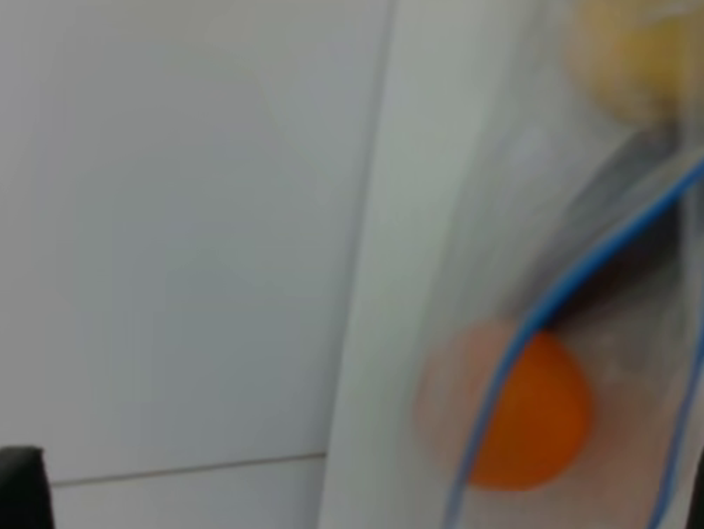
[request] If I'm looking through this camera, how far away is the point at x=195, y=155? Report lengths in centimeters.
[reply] 46.6 cm
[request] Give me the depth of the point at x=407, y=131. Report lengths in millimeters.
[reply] 453 mm
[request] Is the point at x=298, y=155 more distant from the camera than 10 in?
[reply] yep
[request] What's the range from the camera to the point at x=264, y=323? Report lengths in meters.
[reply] 0.490 m
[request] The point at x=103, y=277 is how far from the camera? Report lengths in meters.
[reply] 0.470 m
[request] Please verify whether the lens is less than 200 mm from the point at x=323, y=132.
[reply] nope
